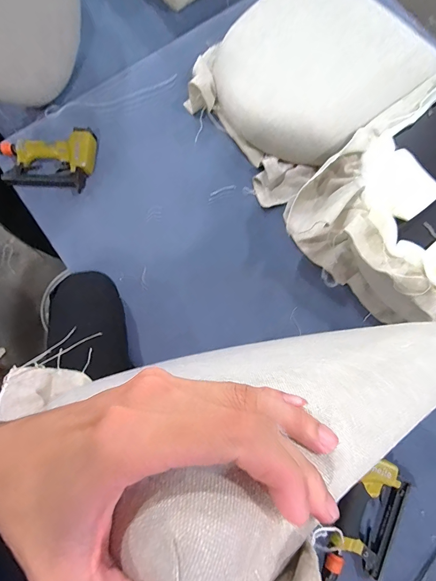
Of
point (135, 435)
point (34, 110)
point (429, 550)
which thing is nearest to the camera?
point (135, 435)

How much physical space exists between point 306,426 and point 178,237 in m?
0.642

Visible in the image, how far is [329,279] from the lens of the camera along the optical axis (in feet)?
2.221

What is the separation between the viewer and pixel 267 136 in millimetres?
755

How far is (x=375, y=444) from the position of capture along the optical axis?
17.7cm

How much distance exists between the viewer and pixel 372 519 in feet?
1.764

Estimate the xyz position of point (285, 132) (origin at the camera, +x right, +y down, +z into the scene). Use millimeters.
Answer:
(152, -338, 746)

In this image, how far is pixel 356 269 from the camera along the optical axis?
0.684m

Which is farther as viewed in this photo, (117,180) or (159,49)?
(159,49)

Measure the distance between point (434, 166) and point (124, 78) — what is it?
746 millimetres

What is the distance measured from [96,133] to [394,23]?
743mm

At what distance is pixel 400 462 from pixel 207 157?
2.575 feet

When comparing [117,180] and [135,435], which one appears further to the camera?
[117,180]

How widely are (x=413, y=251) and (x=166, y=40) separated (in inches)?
32.31

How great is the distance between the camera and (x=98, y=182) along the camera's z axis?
79.9 centimetres

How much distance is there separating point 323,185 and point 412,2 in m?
2.213

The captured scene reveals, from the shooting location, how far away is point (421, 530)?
533mm

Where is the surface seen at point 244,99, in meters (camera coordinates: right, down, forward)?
(0.061, -0.410, 0.759)

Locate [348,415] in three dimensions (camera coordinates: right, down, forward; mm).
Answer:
(76, 73, 176)

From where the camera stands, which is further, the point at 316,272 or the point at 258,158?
the point at 258,158

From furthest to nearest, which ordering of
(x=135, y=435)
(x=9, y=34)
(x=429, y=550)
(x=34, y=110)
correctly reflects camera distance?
(x=34, y=110) > (x=9, y=34) > (x=429, y=550) > (x=135, y=435)

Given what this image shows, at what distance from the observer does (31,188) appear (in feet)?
2.612

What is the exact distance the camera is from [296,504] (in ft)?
0.361
